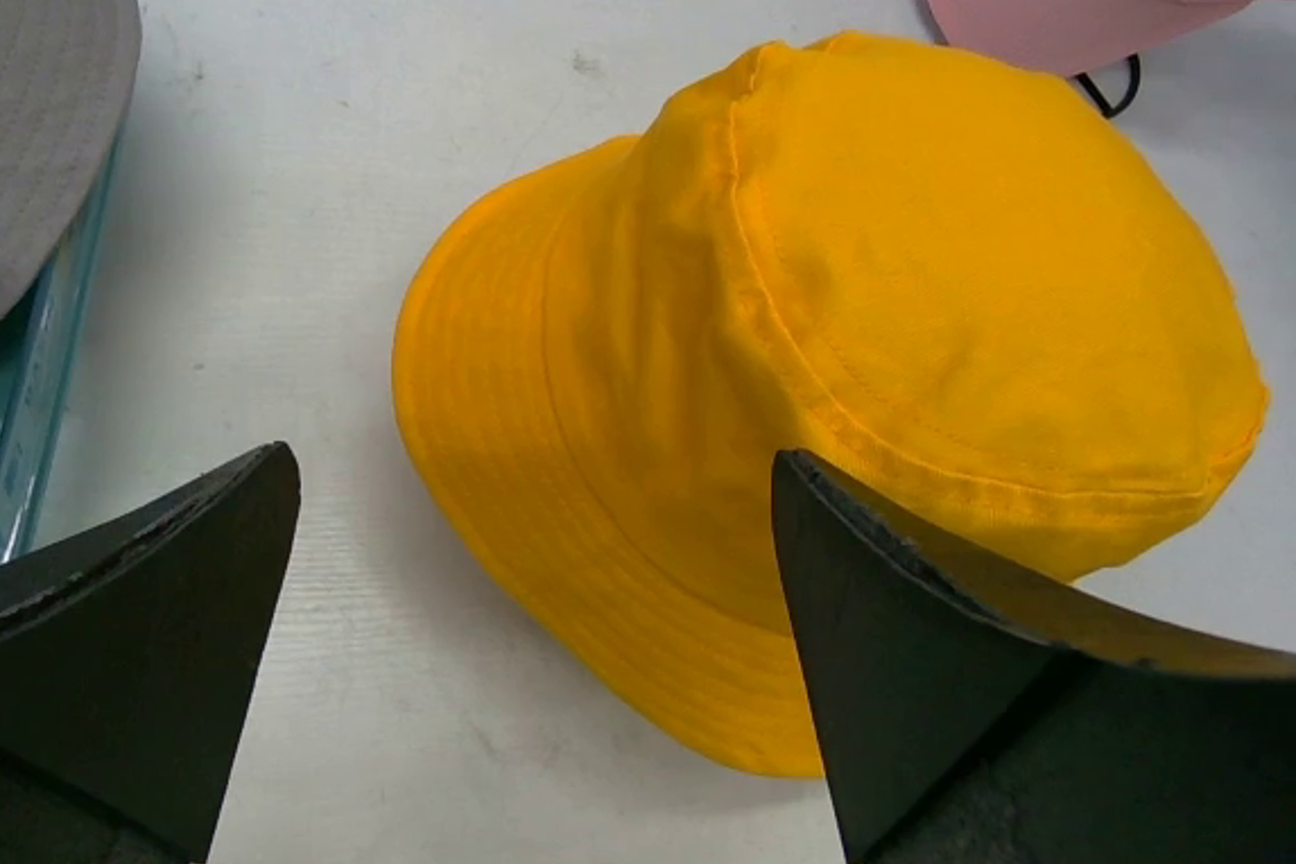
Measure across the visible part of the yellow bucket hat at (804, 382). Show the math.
Real size ≈ 20.4 cm
Opposite edges: (503, 588), (1141, 154)
Size in pixels = √((1141 − 503)² + (588 − 154)²) = 772 px
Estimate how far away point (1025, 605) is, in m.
0.082
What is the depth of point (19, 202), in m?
0.270
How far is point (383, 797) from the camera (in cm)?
31.9
